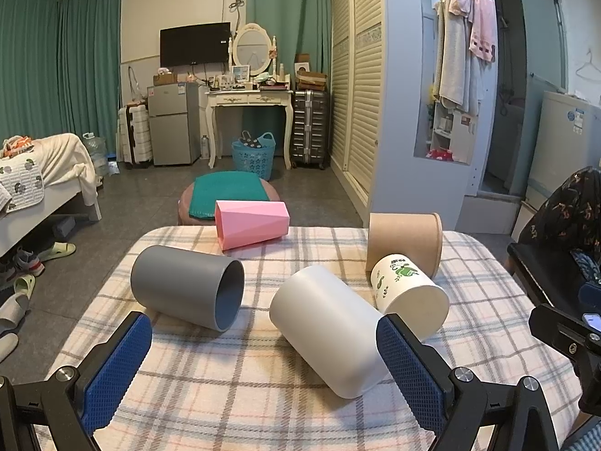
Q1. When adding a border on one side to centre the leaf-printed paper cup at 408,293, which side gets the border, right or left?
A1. right

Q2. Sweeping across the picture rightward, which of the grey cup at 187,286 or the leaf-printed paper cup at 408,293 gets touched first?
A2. the grey cup

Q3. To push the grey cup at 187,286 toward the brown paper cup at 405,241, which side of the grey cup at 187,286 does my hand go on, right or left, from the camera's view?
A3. left

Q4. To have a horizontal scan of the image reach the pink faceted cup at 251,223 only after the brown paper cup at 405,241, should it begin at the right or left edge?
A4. right

